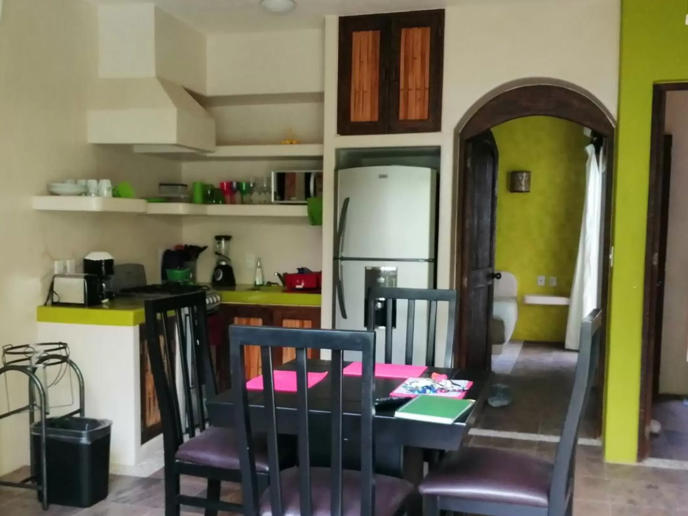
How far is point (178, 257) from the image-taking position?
503 cm

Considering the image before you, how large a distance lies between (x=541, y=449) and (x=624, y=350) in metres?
0.74

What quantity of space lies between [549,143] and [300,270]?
3726 mm

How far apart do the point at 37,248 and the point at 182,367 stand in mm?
1524

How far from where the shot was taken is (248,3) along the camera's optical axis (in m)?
4.25

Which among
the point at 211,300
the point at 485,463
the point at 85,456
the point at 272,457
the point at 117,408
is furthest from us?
the point at 211,300

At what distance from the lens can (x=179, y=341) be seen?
2.86 metres

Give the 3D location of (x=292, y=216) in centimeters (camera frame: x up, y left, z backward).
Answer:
(29, 36, -501)

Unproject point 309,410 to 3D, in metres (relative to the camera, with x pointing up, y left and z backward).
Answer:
(-0.45, 0.10, -2.07)

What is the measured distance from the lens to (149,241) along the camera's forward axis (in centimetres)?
493

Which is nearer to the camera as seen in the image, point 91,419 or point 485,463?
point 485,463

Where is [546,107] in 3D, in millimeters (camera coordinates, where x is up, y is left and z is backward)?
(887, -1203, -4253)

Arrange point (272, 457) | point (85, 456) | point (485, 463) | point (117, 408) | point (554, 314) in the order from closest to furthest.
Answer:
point (272, 457)
point (485, 463)
point (85, 456)
point (117, 408)
point (554, 314)

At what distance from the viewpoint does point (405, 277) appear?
14.1 feet

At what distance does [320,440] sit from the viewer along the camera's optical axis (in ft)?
8.16

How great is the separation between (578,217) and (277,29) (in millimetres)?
4087

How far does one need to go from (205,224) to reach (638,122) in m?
3.11

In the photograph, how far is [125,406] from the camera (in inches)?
146

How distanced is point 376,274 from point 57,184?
1.89m

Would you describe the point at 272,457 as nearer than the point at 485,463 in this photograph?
Yes

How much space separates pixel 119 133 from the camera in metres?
4.25

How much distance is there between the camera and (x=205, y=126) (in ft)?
15.4

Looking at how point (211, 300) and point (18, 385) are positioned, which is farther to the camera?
point (211, 300)
